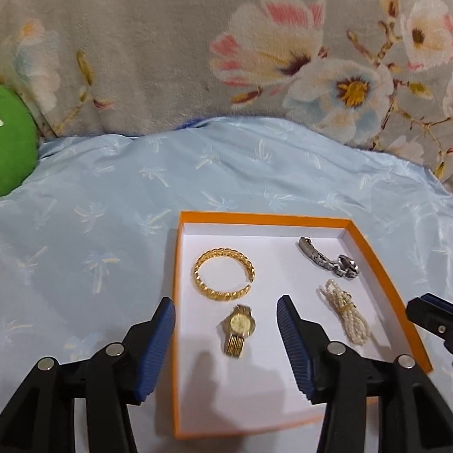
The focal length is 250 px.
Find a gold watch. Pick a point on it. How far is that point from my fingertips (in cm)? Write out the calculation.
Where the fingertips would meet: at (224, 300), depth ≈ 13.1 cm
Gold watch: at (239, 326), depth ≈ 17.9 cm
Forward = object depth − fingertip depth = 17.9 − 13.1 = 4.8 cm
Right of the fingertips ≈ 1.1 cm
Down from the fingertips ≈ 3.4 cm
Straight-line distance = √(forward² + right² + down²) = √(4.8² + 1.1² + 3.4²) = 6.0 cm
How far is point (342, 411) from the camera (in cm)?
4.7
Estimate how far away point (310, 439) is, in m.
0.122
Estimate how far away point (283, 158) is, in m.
0.363
